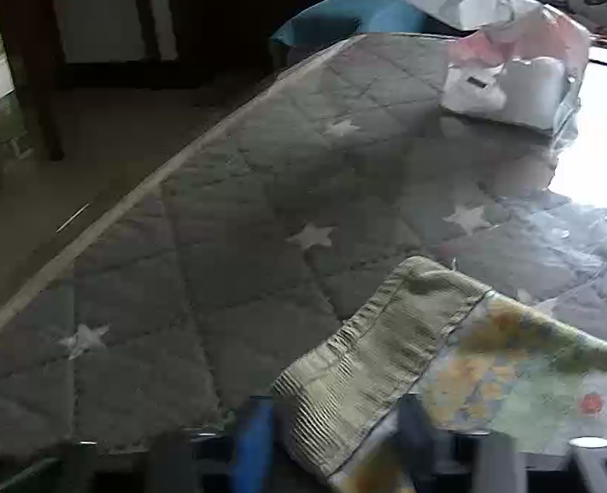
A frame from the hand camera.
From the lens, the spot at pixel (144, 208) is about 28.5 centimeters away.
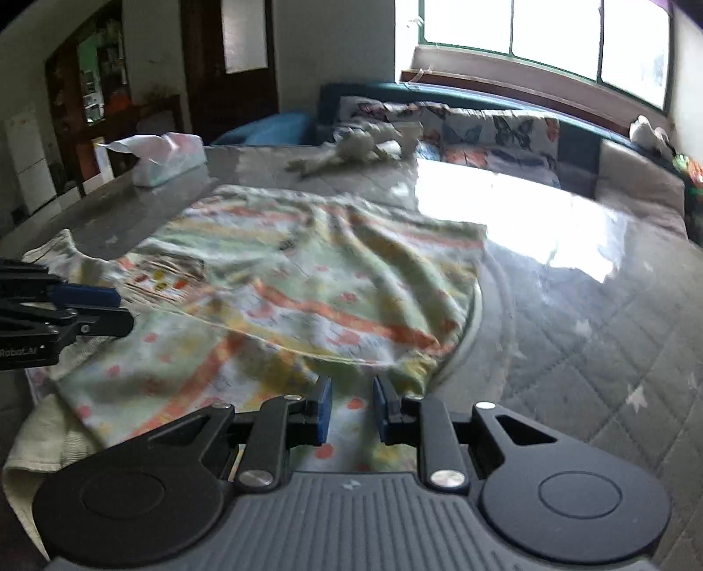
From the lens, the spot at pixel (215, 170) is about 45.8 centimeters away.
